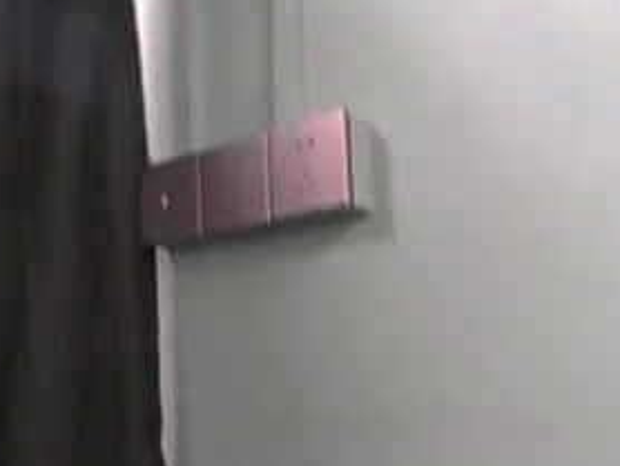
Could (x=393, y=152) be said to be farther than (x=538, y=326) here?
Yes

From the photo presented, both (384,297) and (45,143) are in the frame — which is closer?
(384,297)

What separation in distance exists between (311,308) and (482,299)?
17.1cm

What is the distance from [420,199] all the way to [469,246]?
0.208 ft

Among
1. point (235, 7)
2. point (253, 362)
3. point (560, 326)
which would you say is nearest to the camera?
point (560, 326)

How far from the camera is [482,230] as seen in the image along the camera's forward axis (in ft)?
2.442

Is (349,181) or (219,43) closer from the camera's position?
(349,181)

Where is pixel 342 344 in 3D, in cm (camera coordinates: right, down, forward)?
(2.9, 10.3, 80.7)

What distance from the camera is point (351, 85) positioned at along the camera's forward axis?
836 mm

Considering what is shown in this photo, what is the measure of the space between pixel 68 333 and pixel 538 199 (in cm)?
47.4

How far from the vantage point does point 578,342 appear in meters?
0.687

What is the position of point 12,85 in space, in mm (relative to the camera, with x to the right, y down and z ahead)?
(-304, -150, 889)

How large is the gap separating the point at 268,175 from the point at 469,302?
0.228 meters

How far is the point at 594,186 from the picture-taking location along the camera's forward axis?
2.284ft

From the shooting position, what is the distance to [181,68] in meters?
0.959

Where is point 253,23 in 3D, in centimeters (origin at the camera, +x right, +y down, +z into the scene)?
(-5.9, -21.2, 91.1)

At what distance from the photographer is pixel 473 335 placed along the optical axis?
736mm

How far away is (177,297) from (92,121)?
206mm

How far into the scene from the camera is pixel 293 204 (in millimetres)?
819

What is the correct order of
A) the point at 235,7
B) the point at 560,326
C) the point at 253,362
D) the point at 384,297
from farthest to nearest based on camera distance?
the point at 235,7, the point at 253,362, the point at 384,297, the point at 560,326

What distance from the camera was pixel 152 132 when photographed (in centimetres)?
95.0

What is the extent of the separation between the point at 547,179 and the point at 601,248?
0.233 ft

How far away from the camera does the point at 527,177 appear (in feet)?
2.386
